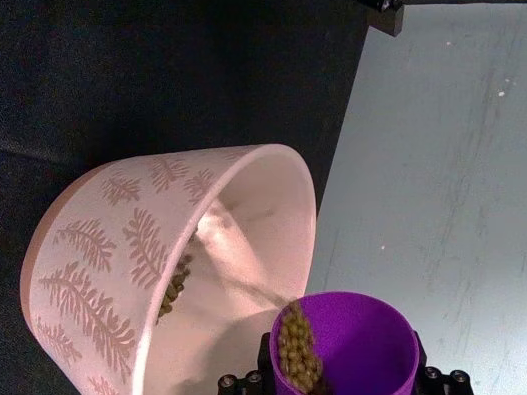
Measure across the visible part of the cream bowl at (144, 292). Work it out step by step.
Actual size: about 13.6 cm
Opposite edges: (20, 292), (304, 292)
Size in the image = 304 - 20 = 284 px
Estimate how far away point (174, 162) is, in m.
0.15
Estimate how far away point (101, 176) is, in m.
0.16
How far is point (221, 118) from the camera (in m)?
0.25
